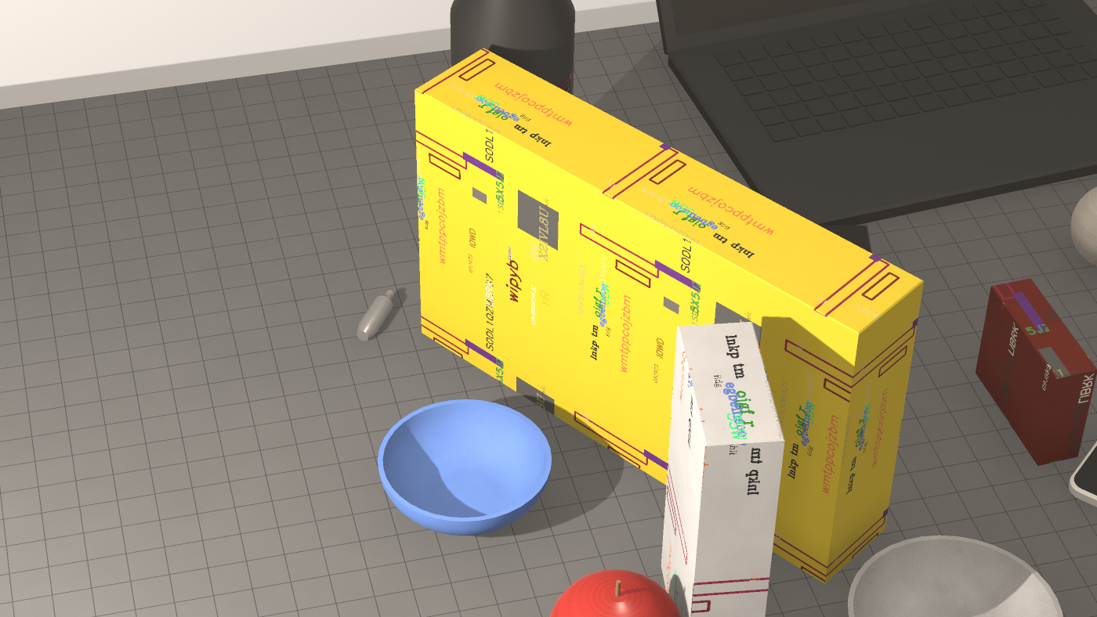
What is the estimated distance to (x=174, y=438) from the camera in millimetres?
1397

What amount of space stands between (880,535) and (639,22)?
0.652 metres

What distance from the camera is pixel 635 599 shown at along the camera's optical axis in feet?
3.985

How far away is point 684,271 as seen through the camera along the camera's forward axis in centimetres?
126.2

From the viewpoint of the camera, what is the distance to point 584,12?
1.853 meters

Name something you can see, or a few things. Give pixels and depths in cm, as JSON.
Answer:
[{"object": "bowl", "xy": [465, 466], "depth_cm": 137.6}]

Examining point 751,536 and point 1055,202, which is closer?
point 751,536

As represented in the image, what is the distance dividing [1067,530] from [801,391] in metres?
0.213

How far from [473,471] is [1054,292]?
411 mm

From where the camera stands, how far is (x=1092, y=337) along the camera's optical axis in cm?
147.8

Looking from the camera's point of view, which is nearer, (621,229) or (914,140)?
(621,229)

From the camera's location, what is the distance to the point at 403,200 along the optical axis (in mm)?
1574

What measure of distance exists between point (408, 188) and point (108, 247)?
0.205m

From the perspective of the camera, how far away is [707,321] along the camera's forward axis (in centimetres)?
127.0

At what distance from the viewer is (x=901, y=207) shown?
156.2 centimetres

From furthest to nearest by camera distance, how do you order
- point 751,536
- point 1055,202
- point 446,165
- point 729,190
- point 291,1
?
point 291,1 > point 1055,202 > point 446,165 > point 729,190 > point 751,536

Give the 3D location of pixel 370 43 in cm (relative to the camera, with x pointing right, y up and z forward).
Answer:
(-13.9, 20.7, 182.1)

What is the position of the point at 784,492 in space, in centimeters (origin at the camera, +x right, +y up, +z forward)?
(13.2, -10.2, 129.7)
